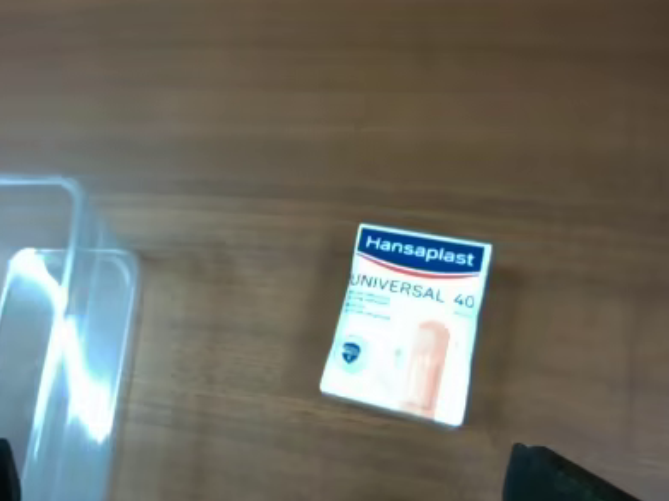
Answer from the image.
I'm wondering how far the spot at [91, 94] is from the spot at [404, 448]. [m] The straight-line distance between the spot at [404, 448] and the spot at [91, 94] is 0.373 m.
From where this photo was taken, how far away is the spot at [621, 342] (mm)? The camera is separated from the spot at [621, 342] by 347 mm.
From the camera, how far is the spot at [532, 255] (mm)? The distance between the lens and the spot at [532, 255] is 371 mm.
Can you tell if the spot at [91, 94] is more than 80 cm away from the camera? No.
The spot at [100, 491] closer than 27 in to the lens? Yes.
